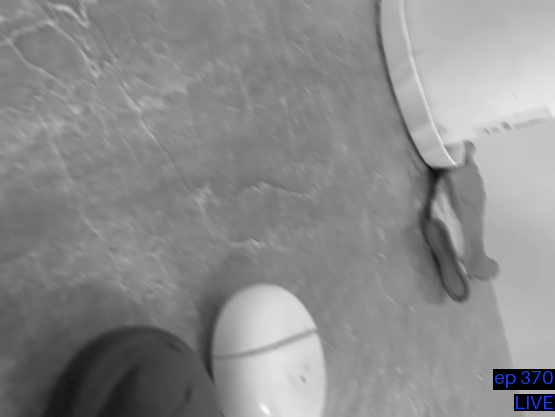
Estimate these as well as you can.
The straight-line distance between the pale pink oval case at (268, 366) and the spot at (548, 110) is 37.9 centimeters.
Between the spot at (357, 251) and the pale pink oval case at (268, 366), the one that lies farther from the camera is the spot at (357, 251).
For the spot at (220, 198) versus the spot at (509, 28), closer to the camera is the spot at (220, 198).
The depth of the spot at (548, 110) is 44.2 centimeters.
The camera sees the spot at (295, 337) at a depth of 15.6 centimeters.
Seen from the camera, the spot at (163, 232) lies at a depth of 14.4 centimeters.
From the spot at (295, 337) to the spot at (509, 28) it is 33.3 centimeters.
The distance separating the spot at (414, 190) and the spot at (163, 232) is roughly 31.0 centimeters.
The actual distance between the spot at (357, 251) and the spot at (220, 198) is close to 12.7 centimeters.
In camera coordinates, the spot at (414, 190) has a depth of 42.1 centimeters.
